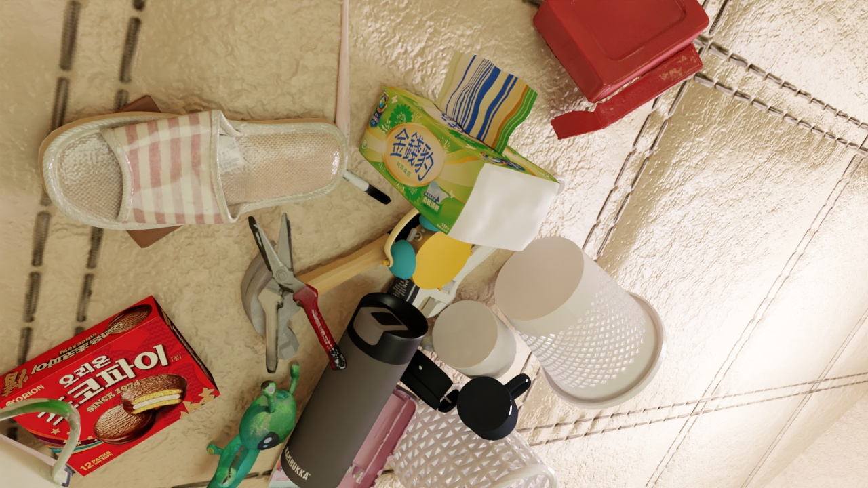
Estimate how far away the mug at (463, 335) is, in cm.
84.1
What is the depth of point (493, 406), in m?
0.795
